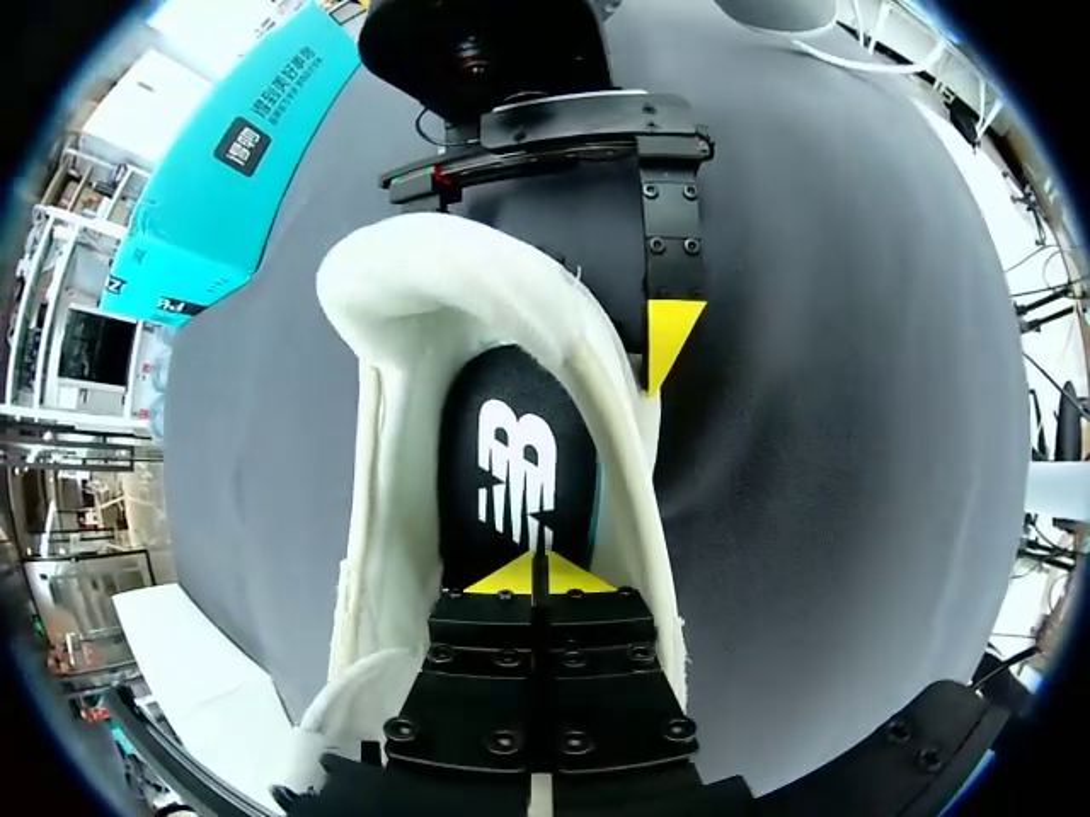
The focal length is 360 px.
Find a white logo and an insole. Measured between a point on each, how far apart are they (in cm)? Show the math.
White logo: pixel (528, 477), depth ≈ 12.2 cm
Insole: pixel (516, 446), depth ≈ 12.3 cm
Offset across the image ≈ 1.1 cm
Depth offset = 12.3 - 12.2 = 0.1 cm
Total distance = sqrt(offset across the image^2 + depth offset^2) = sqrt(1.1^2 + 0.1^2) = 1.1 cm
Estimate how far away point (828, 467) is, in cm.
12.5
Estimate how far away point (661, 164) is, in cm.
9.6
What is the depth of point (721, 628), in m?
0.133
